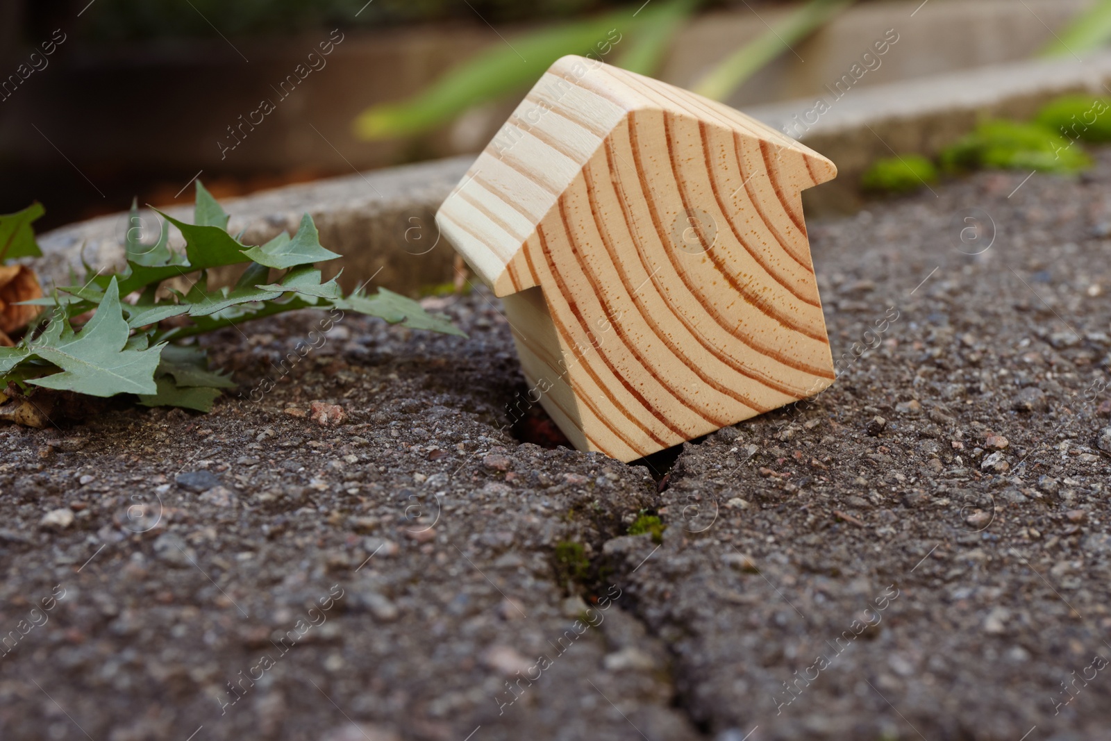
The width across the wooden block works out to 0.058 meters.
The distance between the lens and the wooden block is 0.209 meters.
